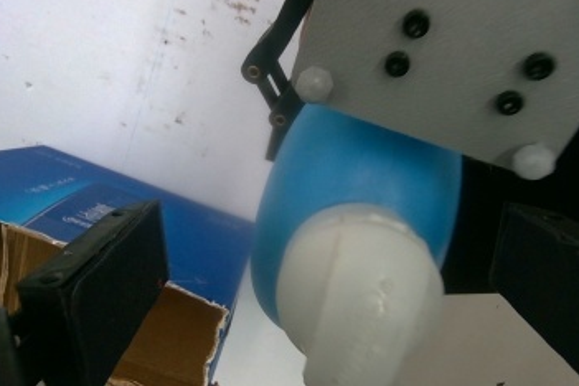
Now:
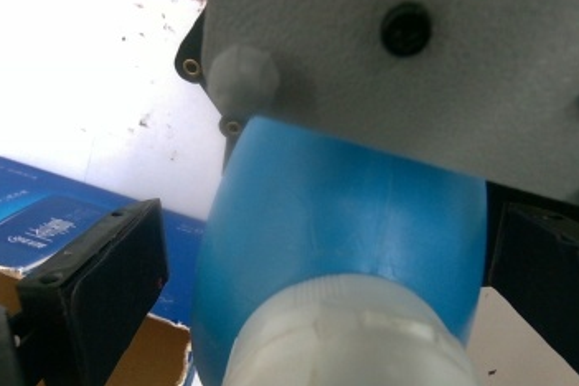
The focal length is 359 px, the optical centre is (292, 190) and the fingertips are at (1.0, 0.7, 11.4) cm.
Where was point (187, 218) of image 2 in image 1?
[214, 211]
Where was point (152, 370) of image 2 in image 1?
[182, 346]
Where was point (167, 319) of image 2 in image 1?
[203, 297]
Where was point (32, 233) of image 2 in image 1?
[82, 215]
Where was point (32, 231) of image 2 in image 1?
[82, 214]
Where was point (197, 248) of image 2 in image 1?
[224, 237]
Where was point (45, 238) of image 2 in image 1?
[93, 220]
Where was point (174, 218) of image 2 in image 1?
[202, 211]
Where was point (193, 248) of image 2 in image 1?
[221, 238]
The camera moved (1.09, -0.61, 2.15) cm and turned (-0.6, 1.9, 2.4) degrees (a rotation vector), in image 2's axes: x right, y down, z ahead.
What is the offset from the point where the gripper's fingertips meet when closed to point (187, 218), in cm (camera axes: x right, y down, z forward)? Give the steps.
Match in image 1: (214, 211)
Lens distortion: small, but the parallax is too slight for a reliable depth
Estimated depth ≈ 35.4 cm
Right of the camera = (x - centre x) · depth / focal length = (187 - 292) · 35.4 / 359 = -10.4 cm
Down from the camera = (y - centre y) · depth / focal length = (218 - 190) · 35.4 / 359 = 2.8 cm
From the fingertips = (right, down, depth) - fingertips = (-10.4, 2.8, 35.4) - (1.0, 0.7, 11.4) = (-11.4, 2.1, 24.0) cm
Between the fingers? no
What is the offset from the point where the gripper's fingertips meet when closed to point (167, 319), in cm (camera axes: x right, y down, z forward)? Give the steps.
Match in image 1: (203, 297)
Lens distortion: small
Corrected for the turn = (203, 297) rotated by (0.6, -1.9, -2.4) degrees = (195, 298)
Disparity in x = 195 - 167 = 28 px
Pixels from centre = 195 - 292 = -97 px
Depth = (focal length · move right - pixels from centre · move ahead) / disparity = (359 · 1.09 - (-97) · 2.15) / 28 = (391.31 - (-208.55)) / 28 = 599.86 / 28 = 21.4 cm
Right of the camera = (x - centre x) · depth / focal length = (167 - 292) · 21.4 / 359 = -7.5 cm
Down from the camera = (y - centre y) · depth / focal length = (319 - 190) · 21.4 / 359 = 7.7 cm
From the fingertips = (right, down, depth) - fingertips = (-7.5, 7.7, 21.4) - (1.0, 0.7, 11.4) = (-8.5, 7.0, 10.0) cm
Between the fingers? no
